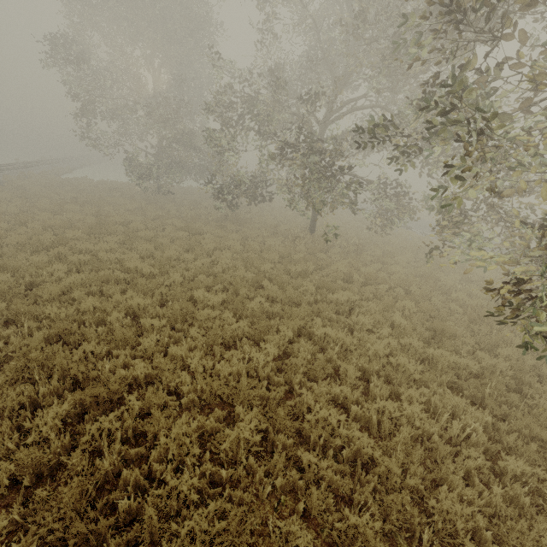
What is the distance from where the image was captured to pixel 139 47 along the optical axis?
70.5 feet

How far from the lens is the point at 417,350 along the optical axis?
688 cm

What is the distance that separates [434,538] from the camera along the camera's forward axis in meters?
3.48

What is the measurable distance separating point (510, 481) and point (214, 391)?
5128mm

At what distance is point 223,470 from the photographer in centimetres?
375

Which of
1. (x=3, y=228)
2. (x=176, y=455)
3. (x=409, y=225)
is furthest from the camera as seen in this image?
(x=409, y=225)

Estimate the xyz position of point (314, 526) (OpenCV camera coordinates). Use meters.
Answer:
(0.54, 3.31, 3.59)

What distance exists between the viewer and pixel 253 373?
5.75 m

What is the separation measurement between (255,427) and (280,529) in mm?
1214

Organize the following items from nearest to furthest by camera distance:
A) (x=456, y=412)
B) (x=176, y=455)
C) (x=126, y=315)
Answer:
(x=176, y=455) → (x=456, y=412) → (x=126, y=315)

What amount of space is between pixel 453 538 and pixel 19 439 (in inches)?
242

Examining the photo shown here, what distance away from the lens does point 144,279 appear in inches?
348

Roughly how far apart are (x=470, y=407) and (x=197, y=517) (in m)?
5.39

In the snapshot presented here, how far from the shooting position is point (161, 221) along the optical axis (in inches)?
606

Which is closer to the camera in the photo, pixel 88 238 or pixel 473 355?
pixel 473 355

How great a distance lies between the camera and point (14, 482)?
11.4 ft

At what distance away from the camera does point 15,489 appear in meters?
3.58

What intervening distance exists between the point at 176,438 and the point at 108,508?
1.05m

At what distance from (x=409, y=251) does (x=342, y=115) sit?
8.26m

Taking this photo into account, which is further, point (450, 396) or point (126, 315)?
point (126, 315)

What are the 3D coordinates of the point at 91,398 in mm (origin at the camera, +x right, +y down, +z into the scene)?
(-2924, 2007, 4383)

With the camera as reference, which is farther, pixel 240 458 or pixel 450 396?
pixel 450 396

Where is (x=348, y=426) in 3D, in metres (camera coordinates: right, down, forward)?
(1.28, 2.63, 4.69)
